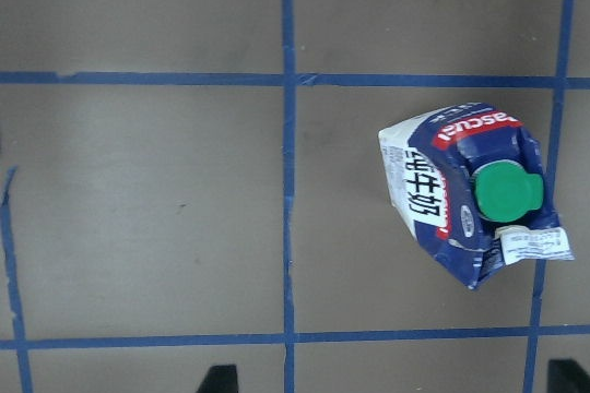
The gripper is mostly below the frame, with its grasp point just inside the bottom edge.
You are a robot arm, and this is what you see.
Where's the green cap relative to the claw, left or right?
(a) left
(b) right
Answer: b
How much farther forward along the gripper's axis is the green cap than the fingertips?
(a) 23.2 cm
(b) 10.7 cm
(c) 50.5 cm
Answer: b
How far is the green cap displaced vertically from the end effector's aim, in the end effector frame?
(a) 4.6 cm down
(b) 4.6 cm up
Answer: b
